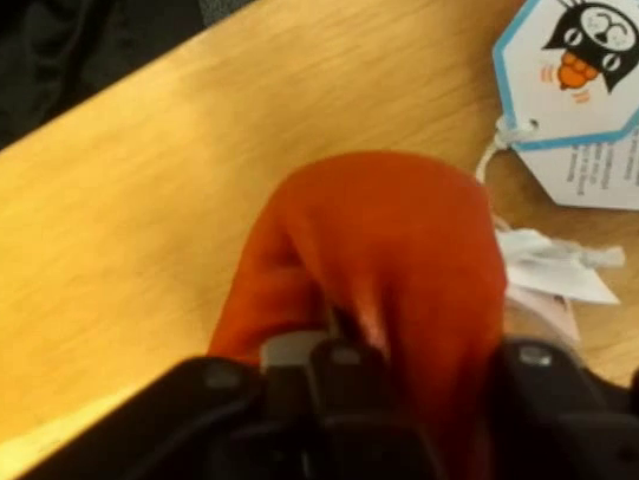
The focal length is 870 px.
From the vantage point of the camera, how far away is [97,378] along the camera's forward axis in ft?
0.72

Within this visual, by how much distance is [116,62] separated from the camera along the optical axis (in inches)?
41.98

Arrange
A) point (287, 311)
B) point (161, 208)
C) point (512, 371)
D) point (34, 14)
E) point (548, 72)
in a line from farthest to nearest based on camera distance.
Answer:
1. point (34, 14)
2. point (161, 208)
3. point (548, 72)
4. point (287, 311)
5. point (512, 371)

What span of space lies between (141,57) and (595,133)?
0.95 meters

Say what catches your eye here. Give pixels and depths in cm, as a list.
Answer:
- desk (30, 266): 21.4 cm

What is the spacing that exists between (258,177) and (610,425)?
0.11 meters

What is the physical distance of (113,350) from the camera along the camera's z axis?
0.711 ft

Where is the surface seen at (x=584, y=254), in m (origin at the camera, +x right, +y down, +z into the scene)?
(0.056, 0.003, 0.194)

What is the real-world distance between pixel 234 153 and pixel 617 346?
0.10m

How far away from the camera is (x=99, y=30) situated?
1.05 meters

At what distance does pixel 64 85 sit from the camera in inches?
41.89

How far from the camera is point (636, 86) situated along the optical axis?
0.18 m

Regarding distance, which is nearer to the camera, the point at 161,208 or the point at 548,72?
the point at 548,72

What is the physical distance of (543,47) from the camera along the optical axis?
7.06 inches

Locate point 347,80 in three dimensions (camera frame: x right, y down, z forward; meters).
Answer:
(0.006, -0.035, 0.191)

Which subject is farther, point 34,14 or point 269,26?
point 34,14

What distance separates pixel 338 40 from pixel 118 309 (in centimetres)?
8.5

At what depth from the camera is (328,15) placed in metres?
0.19
